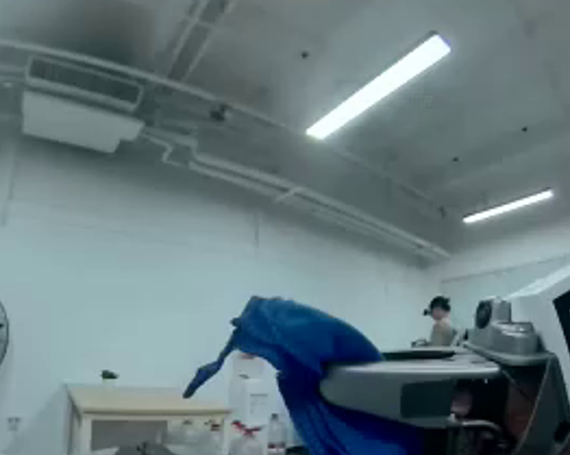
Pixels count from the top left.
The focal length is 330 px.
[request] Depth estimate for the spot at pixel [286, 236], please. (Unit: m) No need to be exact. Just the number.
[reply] 4.1
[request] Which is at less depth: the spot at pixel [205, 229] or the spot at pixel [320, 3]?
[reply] spot at pixel [320, 3]
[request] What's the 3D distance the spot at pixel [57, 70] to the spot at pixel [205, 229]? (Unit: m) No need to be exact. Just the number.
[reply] 2.0
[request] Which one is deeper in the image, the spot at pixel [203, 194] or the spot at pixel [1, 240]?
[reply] spot at pixel [203, 194]
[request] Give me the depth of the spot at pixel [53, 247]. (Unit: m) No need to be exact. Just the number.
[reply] 2.3
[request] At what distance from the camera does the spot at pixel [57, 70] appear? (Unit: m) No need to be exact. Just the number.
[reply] 1.9
